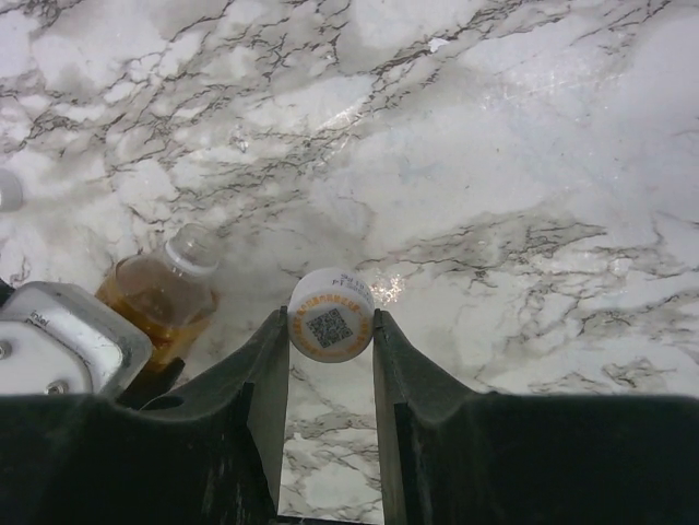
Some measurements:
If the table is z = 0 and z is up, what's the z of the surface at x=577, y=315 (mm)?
0
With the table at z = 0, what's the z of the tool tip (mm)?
111
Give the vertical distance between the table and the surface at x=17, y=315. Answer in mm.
150
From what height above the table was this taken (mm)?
244
